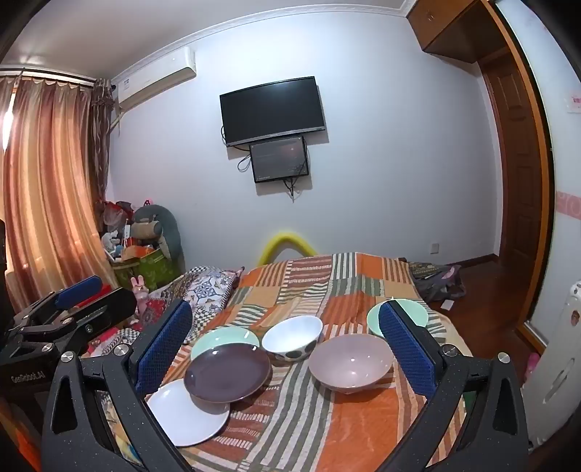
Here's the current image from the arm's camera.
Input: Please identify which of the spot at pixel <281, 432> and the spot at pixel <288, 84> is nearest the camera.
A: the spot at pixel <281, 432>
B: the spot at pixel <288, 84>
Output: A: the spot at pixel <281, 432>
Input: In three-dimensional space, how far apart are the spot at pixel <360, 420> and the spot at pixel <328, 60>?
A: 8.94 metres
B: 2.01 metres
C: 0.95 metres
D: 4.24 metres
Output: B: 2.01 metres
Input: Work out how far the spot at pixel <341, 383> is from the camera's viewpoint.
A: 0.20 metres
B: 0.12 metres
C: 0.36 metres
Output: C: 0.36 metres
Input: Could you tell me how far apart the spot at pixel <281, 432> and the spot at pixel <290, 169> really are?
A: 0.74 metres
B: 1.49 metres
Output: B: 1.49 metres
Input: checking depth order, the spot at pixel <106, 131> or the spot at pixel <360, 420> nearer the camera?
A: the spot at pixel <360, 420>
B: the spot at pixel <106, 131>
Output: A: the spot at pixel <360, 420>
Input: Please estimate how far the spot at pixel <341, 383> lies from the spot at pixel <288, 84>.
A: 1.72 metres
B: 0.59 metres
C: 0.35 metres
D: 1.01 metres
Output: A: 1.72 metres
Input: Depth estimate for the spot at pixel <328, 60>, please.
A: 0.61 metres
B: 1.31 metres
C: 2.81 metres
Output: B: 1.31 metres
